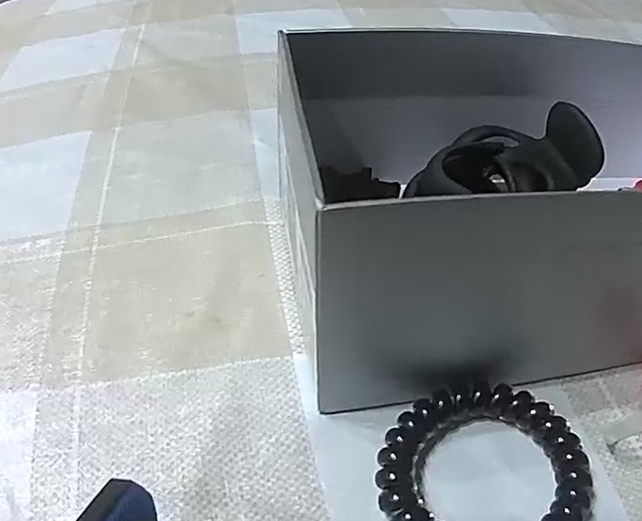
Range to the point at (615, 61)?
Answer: 20.1cm
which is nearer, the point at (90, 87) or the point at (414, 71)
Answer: the point at (414, 71)
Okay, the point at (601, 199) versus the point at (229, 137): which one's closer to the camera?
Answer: the point at (601, 199)
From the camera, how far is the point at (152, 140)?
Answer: 25.9cm
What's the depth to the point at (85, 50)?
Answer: 34.8cm
